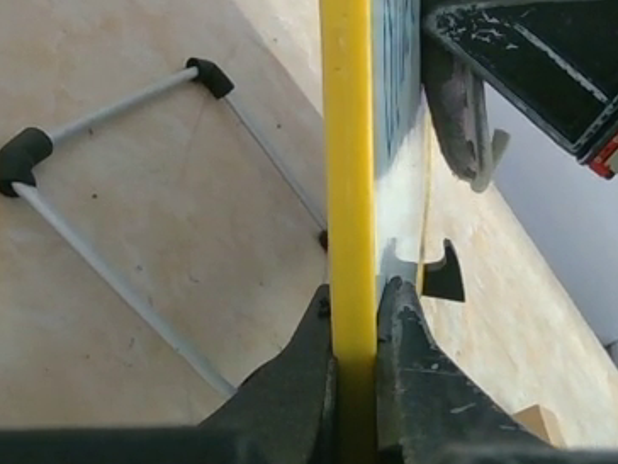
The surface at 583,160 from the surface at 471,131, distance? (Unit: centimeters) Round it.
About 5 cm

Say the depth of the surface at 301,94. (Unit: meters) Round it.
About 0.44 m

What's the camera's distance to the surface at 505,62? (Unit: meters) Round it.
About 0.28 m

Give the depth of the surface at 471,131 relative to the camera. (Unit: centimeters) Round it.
About 31 cm

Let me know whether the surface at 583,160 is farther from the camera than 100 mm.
Yes

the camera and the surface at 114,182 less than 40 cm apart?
Yes

